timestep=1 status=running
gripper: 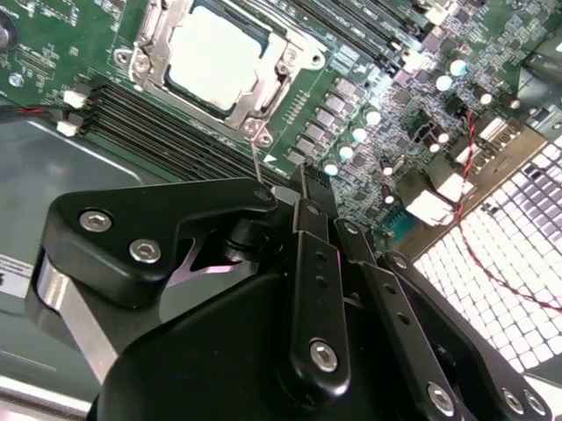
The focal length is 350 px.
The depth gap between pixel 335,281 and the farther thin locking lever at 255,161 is 13.9 cm.
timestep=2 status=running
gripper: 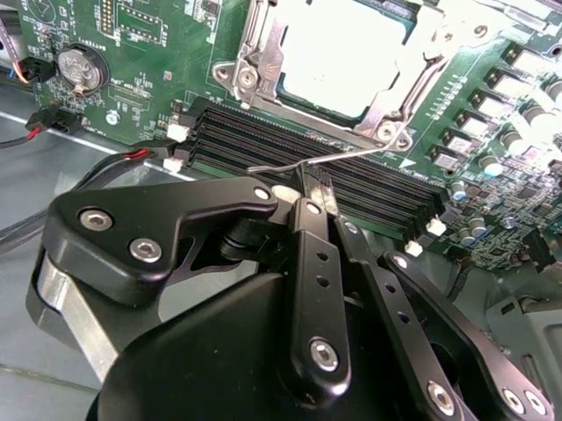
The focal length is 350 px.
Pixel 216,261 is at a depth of 11.0 cm.
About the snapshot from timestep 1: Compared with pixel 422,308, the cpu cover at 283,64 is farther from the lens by 8.3 cm.
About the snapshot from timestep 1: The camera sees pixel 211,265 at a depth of 10.9 cm.
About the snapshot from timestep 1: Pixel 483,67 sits 18.7 cm from the camera.
